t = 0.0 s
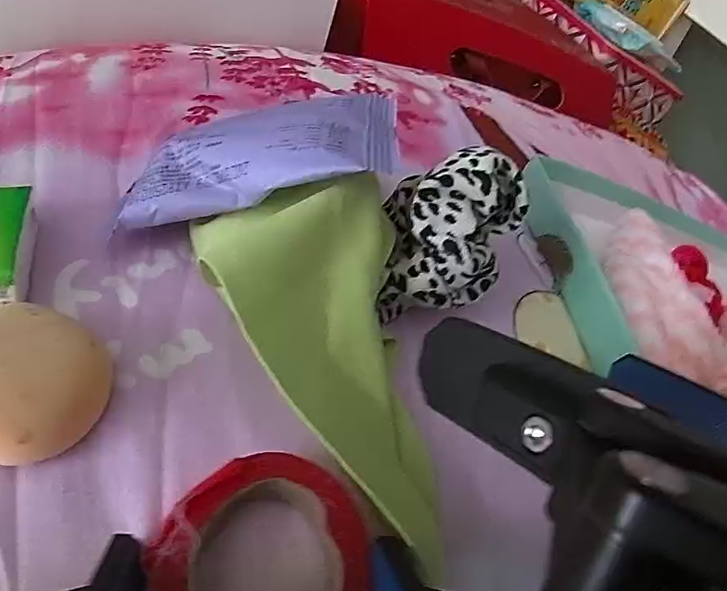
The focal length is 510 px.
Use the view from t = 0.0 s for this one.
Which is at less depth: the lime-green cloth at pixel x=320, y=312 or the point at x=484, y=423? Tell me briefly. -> That's the point at x=484, y=423.
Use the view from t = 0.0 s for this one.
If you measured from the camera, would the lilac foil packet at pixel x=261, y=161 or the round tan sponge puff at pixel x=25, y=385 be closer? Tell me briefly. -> That would be the round tan sponge puff.
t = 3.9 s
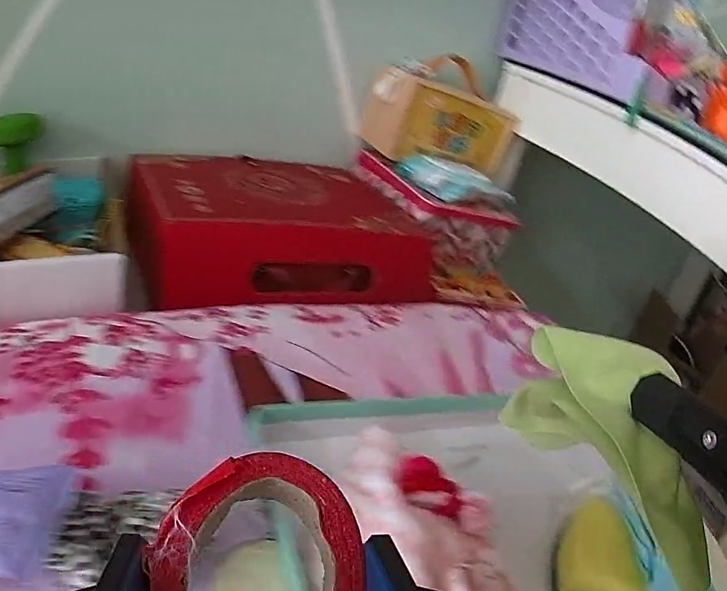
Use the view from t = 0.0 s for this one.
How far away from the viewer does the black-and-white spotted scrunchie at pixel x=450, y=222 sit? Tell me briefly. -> Approximately 152 mm.
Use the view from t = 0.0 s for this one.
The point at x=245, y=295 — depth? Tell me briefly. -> 123 mm from the camera.
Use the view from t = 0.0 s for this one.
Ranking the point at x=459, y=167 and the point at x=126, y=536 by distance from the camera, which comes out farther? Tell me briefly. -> The point at x=459, y=167 is further.
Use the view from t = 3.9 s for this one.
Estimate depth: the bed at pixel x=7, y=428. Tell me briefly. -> It's about 238 mm away.
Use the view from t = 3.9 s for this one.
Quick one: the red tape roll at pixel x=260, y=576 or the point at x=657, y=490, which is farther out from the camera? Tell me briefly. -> The red tape roll at pixel x=260, y=576 lies farther out.
